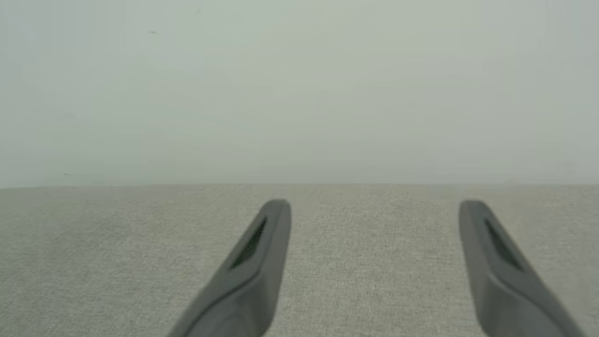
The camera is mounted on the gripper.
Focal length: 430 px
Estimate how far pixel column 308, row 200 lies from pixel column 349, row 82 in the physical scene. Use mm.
approx. 206 mm
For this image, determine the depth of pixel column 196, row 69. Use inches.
approx. 25.6 in
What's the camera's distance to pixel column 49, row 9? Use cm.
approx. 67.3 cm
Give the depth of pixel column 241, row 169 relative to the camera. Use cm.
approx. 70.9 cm
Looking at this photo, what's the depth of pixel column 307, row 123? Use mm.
approx. 638 mm
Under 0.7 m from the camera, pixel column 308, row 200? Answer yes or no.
yes
